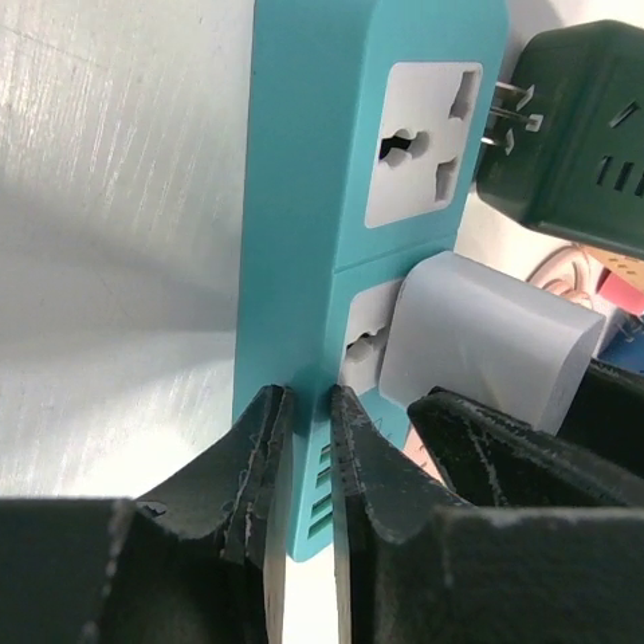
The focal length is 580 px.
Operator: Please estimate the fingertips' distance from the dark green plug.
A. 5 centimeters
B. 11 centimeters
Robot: B.
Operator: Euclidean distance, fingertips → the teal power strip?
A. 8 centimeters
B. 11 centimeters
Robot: A.
